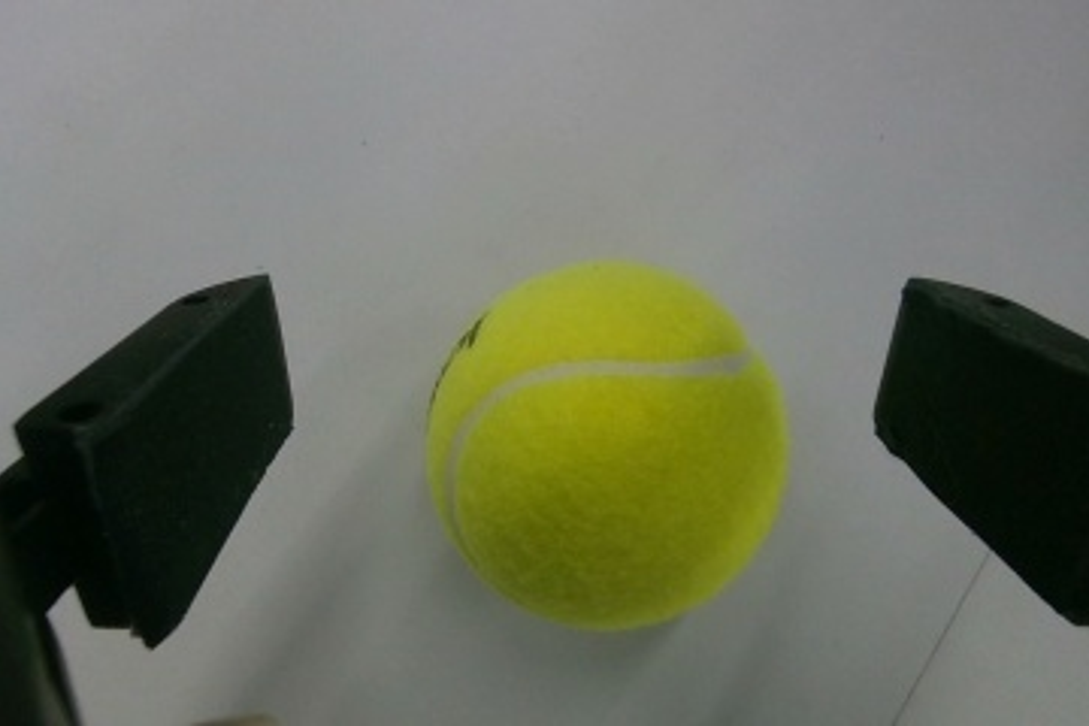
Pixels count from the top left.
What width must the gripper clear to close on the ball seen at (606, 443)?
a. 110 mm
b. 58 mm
b
